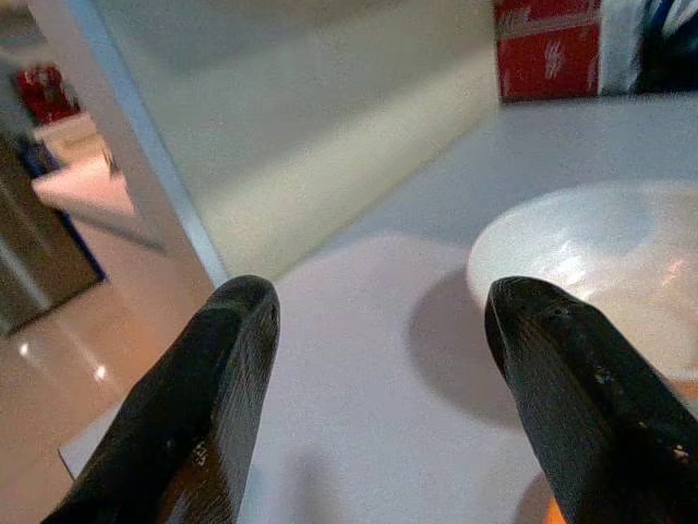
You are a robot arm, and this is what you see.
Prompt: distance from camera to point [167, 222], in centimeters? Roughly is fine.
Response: About 41 cm

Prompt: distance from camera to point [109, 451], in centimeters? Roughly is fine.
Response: About 6 cm

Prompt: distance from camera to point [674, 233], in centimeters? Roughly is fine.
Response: About 28 cm

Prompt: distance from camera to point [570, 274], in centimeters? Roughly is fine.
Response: About 28 cm

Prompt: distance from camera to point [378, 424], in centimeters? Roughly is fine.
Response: About 24 cm

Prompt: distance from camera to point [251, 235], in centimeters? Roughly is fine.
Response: About 44 cm

